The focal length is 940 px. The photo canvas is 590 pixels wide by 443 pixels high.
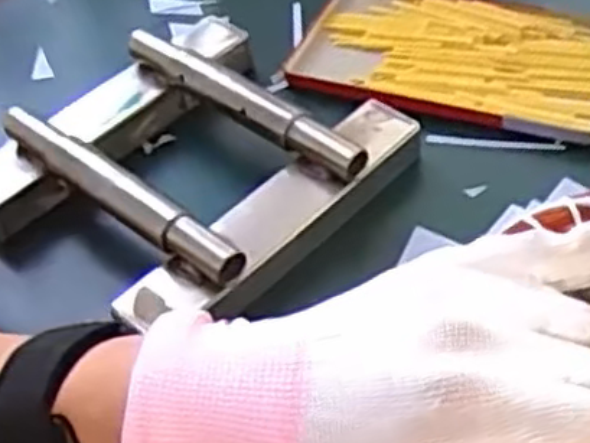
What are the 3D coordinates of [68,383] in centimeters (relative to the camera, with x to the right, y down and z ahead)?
(-6.7, 4.8, 28.2)

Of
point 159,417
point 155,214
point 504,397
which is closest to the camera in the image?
point 504,397

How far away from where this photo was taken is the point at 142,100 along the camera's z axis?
55.5cm

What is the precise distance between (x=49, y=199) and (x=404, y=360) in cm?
32.3

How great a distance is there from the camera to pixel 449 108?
1.789 feet

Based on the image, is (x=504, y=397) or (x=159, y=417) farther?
(x=159, y=417)

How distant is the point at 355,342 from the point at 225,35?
376 millimetres

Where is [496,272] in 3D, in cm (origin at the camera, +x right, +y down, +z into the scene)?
(5.9, 1.5, 27.1)

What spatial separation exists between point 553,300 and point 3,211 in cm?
33.5

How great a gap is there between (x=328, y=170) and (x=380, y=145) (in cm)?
3.6

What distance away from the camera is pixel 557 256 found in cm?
27.2

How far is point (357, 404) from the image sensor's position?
0.244 meters

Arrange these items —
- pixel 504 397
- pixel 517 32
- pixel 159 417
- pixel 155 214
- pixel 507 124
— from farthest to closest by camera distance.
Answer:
pixel 517 32 > pixel 507 124 > pixel 155 214 > pixel 159 417 > pixel 504 397

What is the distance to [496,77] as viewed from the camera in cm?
57.5

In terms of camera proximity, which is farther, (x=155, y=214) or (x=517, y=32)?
(x=517, y=32)

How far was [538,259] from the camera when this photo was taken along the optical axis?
0.271 m

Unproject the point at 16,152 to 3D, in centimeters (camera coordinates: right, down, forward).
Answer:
(-15.3, -3.8, 52.4)

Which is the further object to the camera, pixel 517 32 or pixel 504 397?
pixel 517 32

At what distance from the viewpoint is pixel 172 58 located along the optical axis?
55.3 cm

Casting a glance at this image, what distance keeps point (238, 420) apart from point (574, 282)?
108 mm

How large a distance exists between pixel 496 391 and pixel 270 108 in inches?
11.80

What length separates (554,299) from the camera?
0.879 feet

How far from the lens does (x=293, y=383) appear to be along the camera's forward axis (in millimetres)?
253
